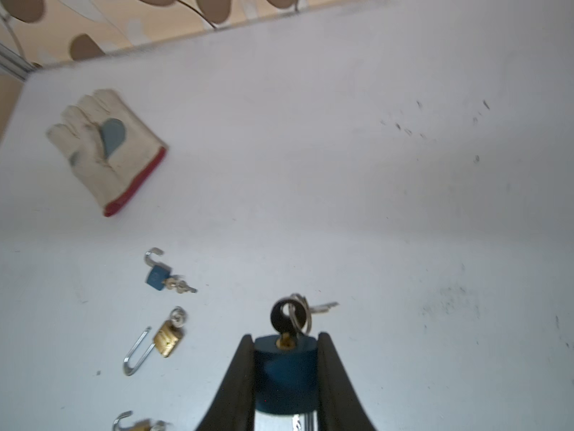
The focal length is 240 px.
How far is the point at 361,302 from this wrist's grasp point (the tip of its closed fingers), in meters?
0.19

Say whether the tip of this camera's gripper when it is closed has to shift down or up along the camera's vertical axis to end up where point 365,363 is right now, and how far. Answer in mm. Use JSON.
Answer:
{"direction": "down", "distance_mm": 90}

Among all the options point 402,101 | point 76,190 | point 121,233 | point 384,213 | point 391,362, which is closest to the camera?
point 391,362

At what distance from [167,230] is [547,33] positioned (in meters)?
0.54

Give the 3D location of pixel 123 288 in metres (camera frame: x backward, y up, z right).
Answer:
(-0.339, -0.095, -0.228)

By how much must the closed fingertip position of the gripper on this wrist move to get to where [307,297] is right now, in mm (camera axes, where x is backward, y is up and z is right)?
(-180, -39, 25)

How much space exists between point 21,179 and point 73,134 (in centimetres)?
14.6

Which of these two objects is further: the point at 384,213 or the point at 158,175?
the point at 158,175

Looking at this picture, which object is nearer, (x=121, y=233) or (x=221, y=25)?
(x=121, y=233)

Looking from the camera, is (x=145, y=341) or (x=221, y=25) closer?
(x=145, y=341)

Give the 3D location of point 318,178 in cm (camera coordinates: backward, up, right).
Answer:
(-31.0, 4.5, 4.0)

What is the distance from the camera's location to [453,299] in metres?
0.24

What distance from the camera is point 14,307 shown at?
381 millimetres

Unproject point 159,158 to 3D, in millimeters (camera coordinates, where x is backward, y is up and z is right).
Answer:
(-377, 84, -200)

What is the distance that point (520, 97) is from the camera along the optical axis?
0.27 metres

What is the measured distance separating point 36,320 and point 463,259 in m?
0.58

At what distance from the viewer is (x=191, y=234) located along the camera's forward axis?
336 mm

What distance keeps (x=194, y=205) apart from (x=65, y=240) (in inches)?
9.28

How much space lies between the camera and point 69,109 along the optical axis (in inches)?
17.64

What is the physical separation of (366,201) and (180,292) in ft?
0.85

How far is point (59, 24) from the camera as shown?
18.89 inches

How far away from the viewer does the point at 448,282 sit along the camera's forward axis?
24.6 centimetres

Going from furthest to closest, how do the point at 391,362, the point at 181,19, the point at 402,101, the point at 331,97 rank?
the point at 181,19 > the point at 331,97 > the point at 402,101 > the point at 391,362

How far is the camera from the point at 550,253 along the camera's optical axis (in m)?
0.23

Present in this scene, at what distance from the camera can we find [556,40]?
280mm

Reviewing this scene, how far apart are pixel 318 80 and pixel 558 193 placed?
299mm

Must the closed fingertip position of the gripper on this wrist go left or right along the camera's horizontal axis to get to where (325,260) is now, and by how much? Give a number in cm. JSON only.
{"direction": "right", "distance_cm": 4.6}
